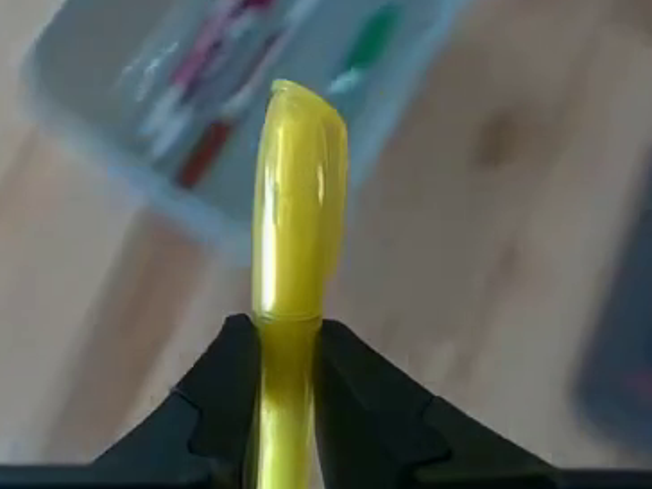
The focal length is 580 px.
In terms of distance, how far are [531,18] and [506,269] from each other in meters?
0.145

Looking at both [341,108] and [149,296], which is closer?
[149,296]

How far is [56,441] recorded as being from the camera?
0.259 meters

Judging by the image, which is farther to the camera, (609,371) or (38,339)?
(609,371)

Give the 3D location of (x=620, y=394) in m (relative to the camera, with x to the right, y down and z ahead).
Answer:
(0.145, 0.075, 0.312)

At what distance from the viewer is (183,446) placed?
0.059 m

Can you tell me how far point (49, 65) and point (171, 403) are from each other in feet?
0.903

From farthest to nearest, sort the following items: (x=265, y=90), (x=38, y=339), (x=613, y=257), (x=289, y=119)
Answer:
(x=613, y=257) → (x=265, y=90) → (x=38, y=339) → (x=289, y=119)

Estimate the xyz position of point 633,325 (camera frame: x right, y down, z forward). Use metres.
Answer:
(0.157, 0.042, 0.324)

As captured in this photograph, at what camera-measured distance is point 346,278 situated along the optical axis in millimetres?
301

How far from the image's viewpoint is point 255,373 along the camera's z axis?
0.265 feet

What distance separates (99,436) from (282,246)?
8.66 inches

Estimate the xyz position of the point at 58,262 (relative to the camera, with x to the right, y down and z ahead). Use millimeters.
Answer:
(-133, 9, 272)

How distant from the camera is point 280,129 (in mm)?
87

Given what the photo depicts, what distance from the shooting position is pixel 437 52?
13.07 inches

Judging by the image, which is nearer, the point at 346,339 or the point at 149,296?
the point at 346,339

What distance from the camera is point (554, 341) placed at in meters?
0.318

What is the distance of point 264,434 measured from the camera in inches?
3.90

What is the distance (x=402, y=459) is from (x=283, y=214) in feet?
0.131

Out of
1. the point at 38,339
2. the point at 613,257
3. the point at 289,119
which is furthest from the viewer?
the point at 613,257

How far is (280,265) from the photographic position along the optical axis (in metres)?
0.091

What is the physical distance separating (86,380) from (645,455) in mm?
282
